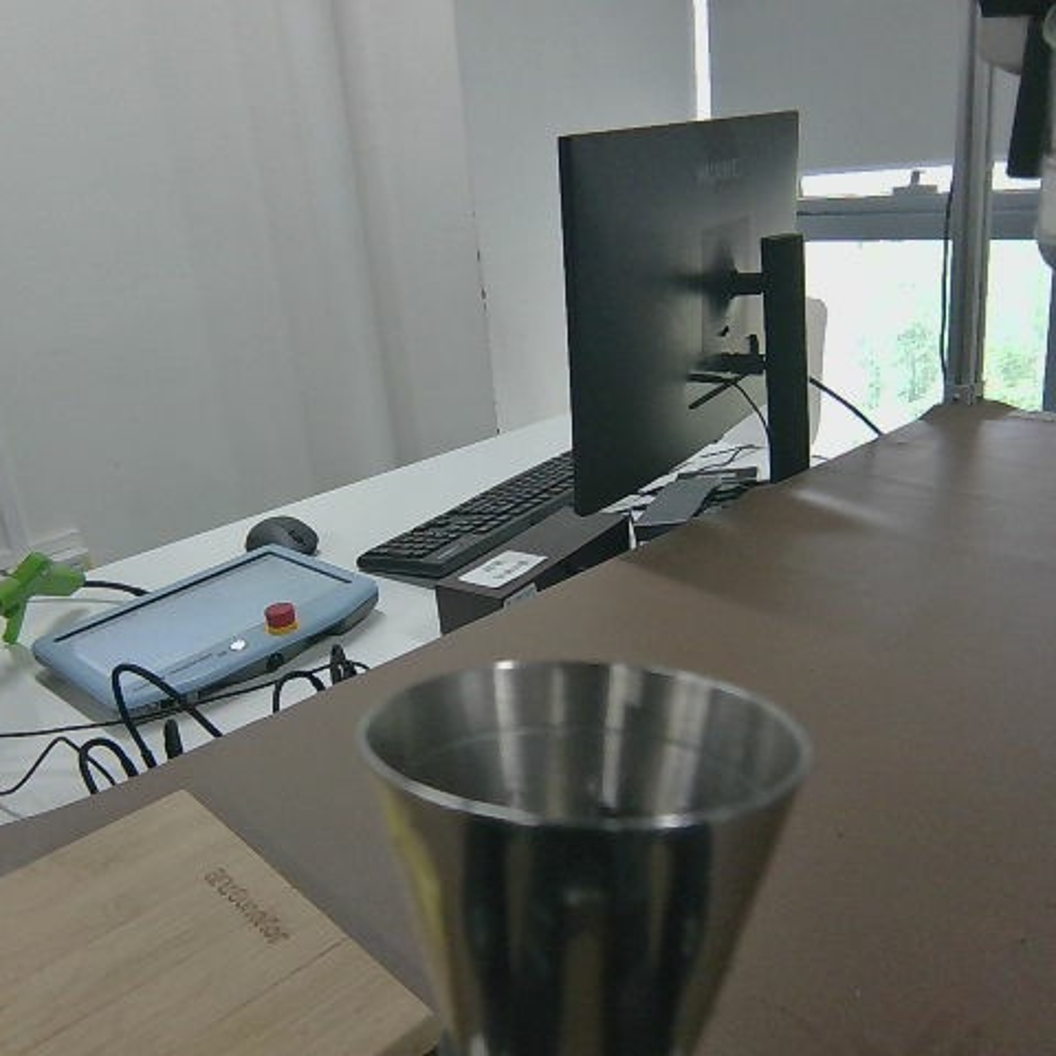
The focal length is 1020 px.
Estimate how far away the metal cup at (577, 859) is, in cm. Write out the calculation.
Real size ~ 3.5 cm
Edge pixels: (401, 859), (766, 859)
Size in pixels = 766 - 401 = 365 px
Depth = focal length * real size / size in pixels = 1020 * 3.5 / 365 = 9.8 cm
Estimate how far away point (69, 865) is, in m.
0.536
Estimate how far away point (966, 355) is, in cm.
116.6
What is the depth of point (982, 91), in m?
1.066
